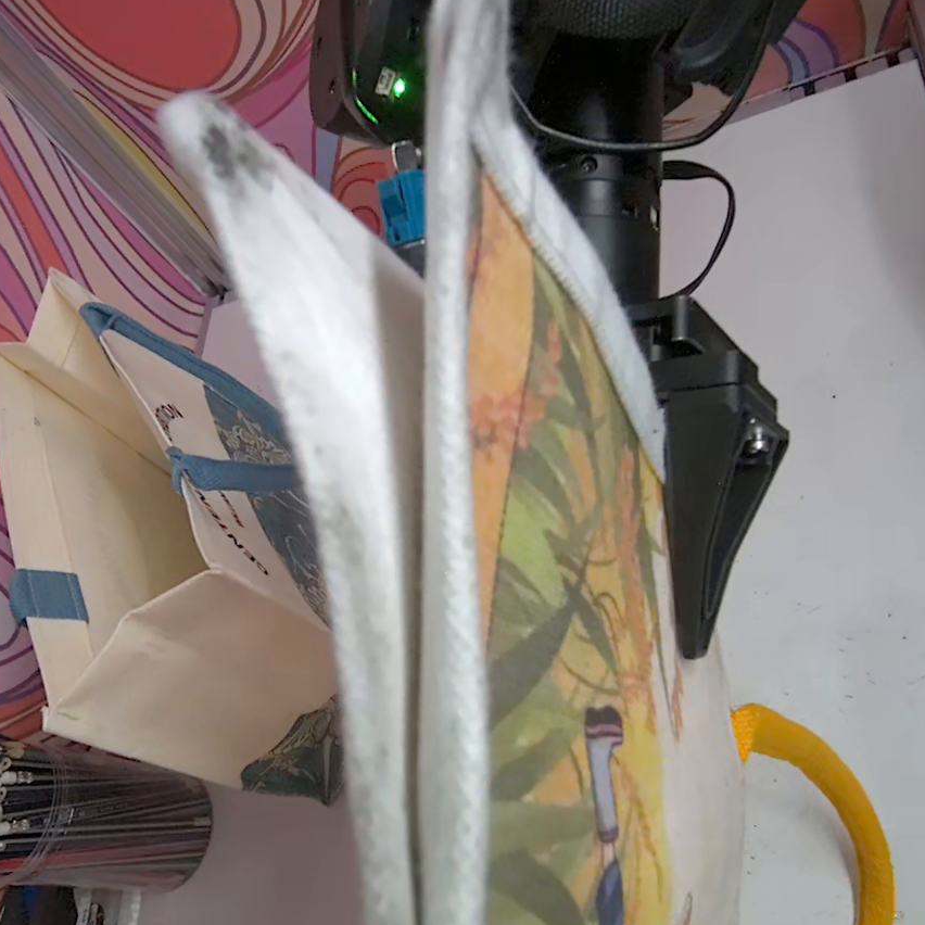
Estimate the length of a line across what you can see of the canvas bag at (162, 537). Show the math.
Physical span ≈ 28.8 cm
Opposite edges: (139, 323), (188, 774)
Span in pixels = √((188 − 139)² + (774 − 323)²) = 454 px
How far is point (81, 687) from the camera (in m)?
0.358
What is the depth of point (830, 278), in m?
0.521
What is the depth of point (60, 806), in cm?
47.1
